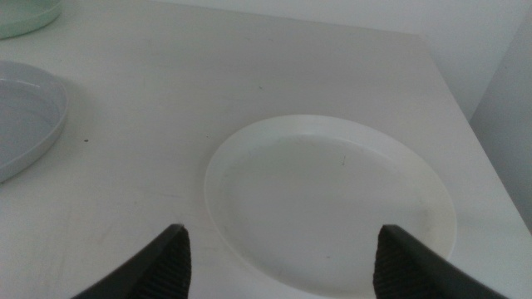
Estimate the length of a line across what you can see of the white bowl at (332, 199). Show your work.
True size ≈ 18.9 cm
Opposite edges: (208, 166), (452, 247)
Apparent size = sqrt((452 - 208)^2 + (247 - 166)^2) = 257 px
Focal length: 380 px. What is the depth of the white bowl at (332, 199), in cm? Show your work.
Distance = focal length * true size / apparent size = 380 * 18.9 / 257 = 27.9 cm
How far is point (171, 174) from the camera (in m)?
0.31
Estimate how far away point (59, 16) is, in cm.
52.0
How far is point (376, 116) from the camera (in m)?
0.41
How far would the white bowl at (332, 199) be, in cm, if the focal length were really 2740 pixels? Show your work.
Distance = focal length * true size / apparent size = 2740 * 18.9 / 257 = 201.5 cm
